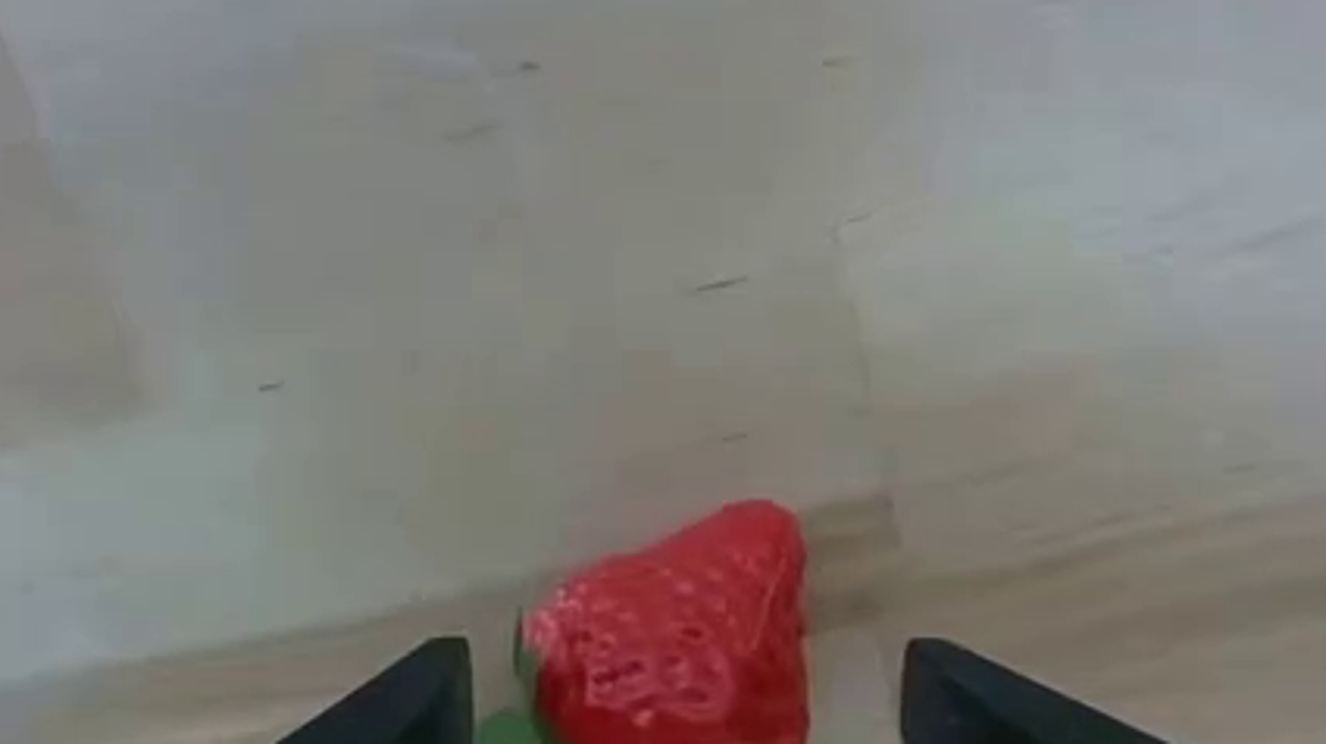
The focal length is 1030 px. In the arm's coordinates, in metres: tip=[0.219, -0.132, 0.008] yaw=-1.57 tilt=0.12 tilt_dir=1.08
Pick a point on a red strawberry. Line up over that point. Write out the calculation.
Red strawberry: pixel (667, 633)
Going straight down, the gripper lands at: (716, 681)
Gap right in the picture ~ -0.005 m
Gap up in the picture ~ 0.008 m
Picture right, in the arm's axes = (cos(yaw), sin(yaw)) = (cos(-1.57), sin(-1.57)) = (0.001, -1.000)
Picture up, in the arm's axes = (-sin(yaw), cos(yaw)) = (1.000, 0.001)
Move = gap right * picture right + gap up * picture up = -0.005 * (0.001, -1.000) + 0.008 * (1.000, 0.001) = (0.008, 0.005) m
Target = tip + move = (0.219, -0.132) + (0.008, 0.005) = (0.227, -0.127) m
Length of the move = sqrt(0.008**2 + 0.005**2) = 0.009 m
Lined up before moving (within 0.02 m)? 0.009 < 0.02, so yes
